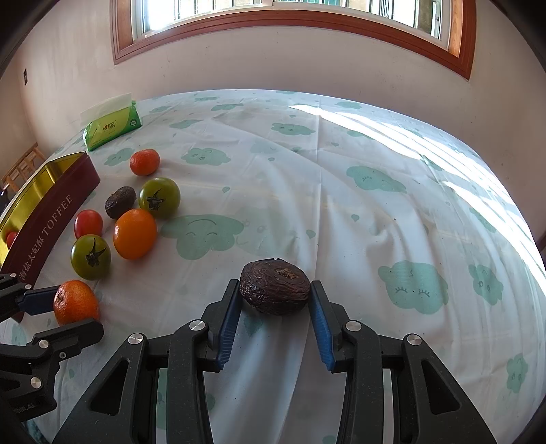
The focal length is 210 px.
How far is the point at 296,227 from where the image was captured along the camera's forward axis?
161 mm

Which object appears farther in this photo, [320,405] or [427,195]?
[427,195]

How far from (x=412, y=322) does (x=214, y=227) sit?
16.3 cm

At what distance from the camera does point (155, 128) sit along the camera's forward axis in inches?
12.29

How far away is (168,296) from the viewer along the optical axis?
123 millimetres

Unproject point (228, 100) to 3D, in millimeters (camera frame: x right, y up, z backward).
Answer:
(-102, 294, -399)

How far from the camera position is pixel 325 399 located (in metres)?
0.085

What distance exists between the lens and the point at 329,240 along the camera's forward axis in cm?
15.3

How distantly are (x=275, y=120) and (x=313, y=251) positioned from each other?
0.834ft

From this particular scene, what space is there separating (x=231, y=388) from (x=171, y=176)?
0.688ft

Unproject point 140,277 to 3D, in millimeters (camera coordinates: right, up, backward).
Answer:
(-98, -34, -130)

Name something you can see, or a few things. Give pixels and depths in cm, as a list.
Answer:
- tablecloth (341,178): 20.5 cm
- tissue pack (112,128): 29.2 cm

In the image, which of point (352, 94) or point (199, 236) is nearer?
point (199, 236)

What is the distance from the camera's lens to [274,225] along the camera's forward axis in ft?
0.534

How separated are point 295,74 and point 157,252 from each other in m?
0.728

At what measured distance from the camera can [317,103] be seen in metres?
0.387

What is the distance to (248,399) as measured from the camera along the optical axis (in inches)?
3.34

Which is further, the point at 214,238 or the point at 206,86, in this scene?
the point at 206,86
